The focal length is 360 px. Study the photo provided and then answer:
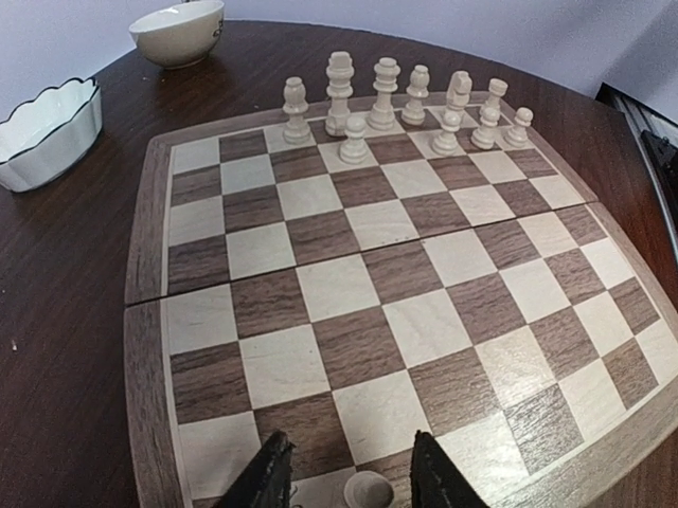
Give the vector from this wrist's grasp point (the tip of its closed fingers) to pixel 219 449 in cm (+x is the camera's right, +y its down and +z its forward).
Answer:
(-4.8, 1.4, 1.9)

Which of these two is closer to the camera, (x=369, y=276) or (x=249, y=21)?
(x=369, y=276)

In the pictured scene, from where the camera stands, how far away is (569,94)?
1.164 feet

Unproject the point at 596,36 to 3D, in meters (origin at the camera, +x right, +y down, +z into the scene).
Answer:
(0.342, -0.315, 0.339)

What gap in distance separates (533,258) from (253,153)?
0.564 feet

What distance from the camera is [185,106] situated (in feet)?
0.959

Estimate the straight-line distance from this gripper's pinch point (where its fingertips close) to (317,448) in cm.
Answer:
2.8

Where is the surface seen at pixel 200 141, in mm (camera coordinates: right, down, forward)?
(-100, -83, 216)

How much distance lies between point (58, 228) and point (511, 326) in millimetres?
297

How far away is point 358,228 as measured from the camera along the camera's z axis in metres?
0.174

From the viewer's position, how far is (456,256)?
6.53 inches

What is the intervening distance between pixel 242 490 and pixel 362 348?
0.269 ft

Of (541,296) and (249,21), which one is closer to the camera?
(541,296)

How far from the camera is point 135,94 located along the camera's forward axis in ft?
1.035

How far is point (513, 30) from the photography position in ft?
1.275

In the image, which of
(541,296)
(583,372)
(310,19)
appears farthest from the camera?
(310,19)

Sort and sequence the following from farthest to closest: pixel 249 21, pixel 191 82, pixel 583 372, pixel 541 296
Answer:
pixel 249 21 → pixel 191 82 → pixel 541 296 → pixel 583 372

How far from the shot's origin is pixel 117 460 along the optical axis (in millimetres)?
124

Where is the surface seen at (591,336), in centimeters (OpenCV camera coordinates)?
(11.7, 3.5, 14.3)

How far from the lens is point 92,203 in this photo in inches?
8.51

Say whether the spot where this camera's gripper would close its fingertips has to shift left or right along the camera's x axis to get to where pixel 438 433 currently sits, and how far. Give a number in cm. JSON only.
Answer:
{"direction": "right", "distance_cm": 3.2}

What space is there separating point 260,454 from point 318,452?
0.044 meters

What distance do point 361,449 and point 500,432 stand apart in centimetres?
5.4

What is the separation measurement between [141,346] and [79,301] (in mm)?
81

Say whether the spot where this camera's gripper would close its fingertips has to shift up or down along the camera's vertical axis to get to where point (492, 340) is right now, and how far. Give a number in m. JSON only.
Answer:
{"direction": "up", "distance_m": 0.021}

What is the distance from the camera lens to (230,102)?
0.294 metres
